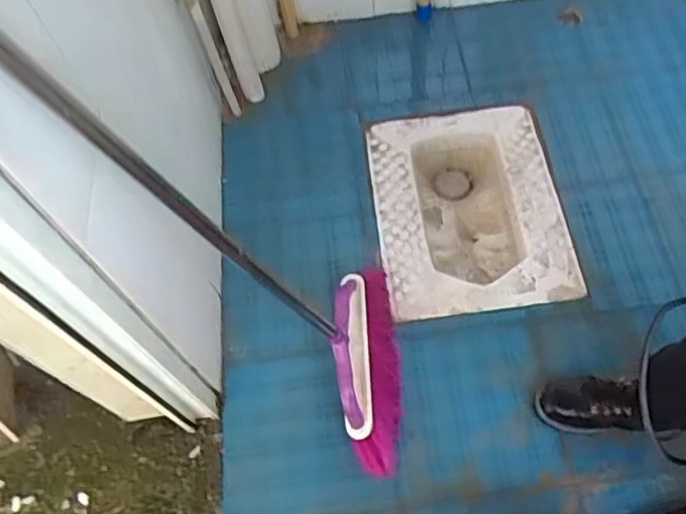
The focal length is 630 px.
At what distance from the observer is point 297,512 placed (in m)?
1.031

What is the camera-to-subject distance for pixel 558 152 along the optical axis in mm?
1335

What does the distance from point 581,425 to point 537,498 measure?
13.9cm

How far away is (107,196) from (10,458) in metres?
0.519

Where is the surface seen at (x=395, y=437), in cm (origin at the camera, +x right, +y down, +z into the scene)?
(8.9, 30.3, 104.6)

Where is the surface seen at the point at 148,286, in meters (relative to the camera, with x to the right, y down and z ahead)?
(-0.353, 0.054, 1.171)

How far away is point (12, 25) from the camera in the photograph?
4.091 feet

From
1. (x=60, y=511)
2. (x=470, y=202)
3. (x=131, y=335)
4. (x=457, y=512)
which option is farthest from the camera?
(x=470, y=202)

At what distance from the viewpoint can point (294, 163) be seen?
1.370 metres

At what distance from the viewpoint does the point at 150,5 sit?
120.3cm

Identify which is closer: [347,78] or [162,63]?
[162,63]

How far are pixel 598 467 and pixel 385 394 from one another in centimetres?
37.1

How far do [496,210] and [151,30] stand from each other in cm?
80.4

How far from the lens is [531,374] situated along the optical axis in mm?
1107

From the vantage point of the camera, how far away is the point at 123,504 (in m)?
1.107

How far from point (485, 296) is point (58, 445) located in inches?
32.57

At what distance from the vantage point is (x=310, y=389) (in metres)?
1.134

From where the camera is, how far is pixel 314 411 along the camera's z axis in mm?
1112

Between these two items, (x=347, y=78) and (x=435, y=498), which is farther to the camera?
(x=347, y=78)

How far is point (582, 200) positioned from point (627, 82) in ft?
1.176

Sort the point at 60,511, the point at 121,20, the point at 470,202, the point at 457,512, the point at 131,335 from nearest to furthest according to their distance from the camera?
the point at 131,335 < the point at 457,512 < the point at 60,511 < the point at 121,20 < the point at 470,202

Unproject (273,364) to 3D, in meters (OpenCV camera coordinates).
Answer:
(-0.126, 0.198, 1.167)

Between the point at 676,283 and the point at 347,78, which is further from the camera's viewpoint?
the point at 347,78
